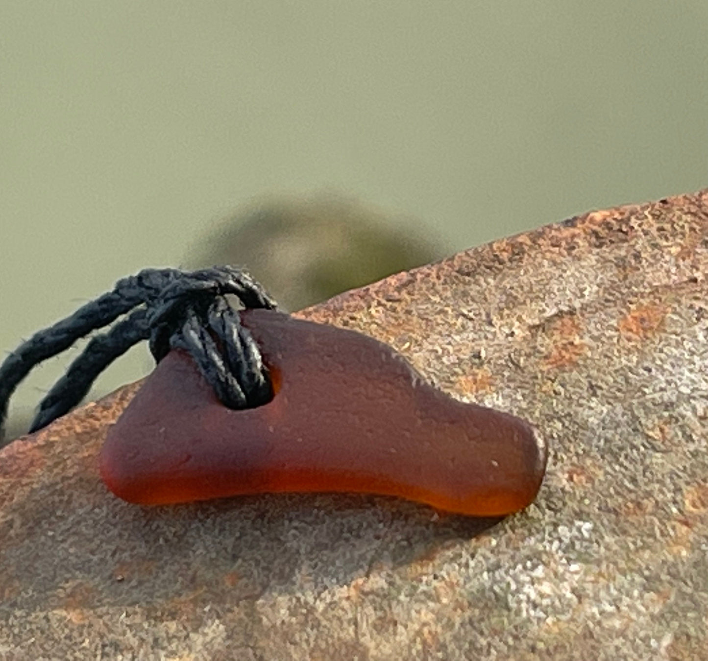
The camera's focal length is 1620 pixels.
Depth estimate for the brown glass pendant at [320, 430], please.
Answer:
9.9 centimetres
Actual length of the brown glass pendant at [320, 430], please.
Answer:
2.6 centimetres
